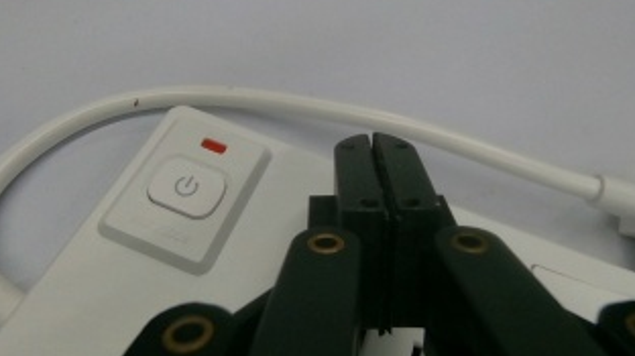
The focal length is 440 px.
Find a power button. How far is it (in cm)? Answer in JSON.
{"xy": [186, 186], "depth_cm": 10.9}
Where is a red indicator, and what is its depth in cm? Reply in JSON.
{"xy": [210, 143], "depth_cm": 11.8}
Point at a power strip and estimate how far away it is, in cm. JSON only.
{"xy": [184, 236], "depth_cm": 10.3}
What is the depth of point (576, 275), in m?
0.111
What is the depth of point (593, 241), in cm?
14.6
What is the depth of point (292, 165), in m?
0.119
